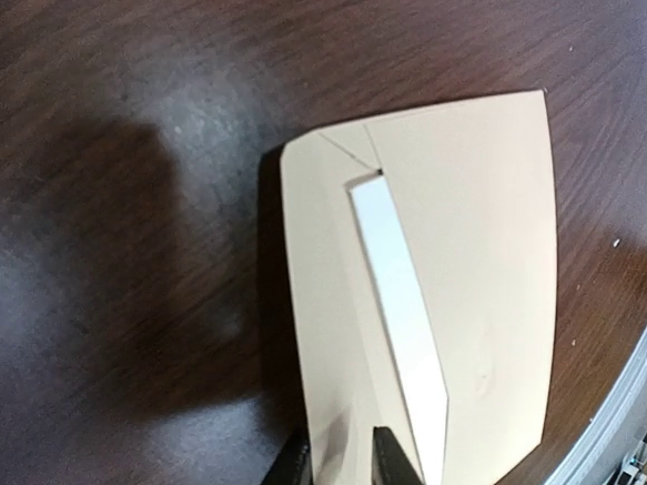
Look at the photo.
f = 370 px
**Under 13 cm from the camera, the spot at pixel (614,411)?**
nope

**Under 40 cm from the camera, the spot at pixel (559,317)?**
yep

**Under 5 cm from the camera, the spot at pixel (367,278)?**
nope

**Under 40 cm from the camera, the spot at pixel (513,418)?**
yep

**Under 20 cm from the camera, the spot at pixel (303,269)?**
yep

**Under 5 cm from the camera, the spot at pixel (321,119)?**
nope

